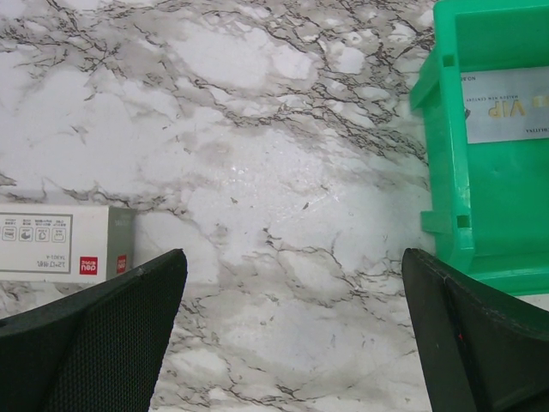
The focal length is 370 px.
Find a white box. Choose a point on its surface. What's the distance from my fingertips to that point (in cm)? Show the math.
Where the fingertips would meet: at (294, 257), depth ≈ 14.9 cm
White box: at (19, 242), depth ≈ 25.6 cm
Forward = object depth - fingertip depth = 25.6 - 14.9 = 10.7 cm
Right of the fingertips ≈ -19.6 cm
Down from the fingertips ≈ 0.4 cm
Distance = sqrt(forward^2 + right^2 + down^2) = sqrt(10.7^2 + (-19.6)^2 + 0.4^2) = 22.3 cm
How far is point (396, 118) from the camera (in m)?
0.283
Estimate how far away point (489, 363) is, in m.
0.080
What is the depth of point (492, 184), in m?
0.277
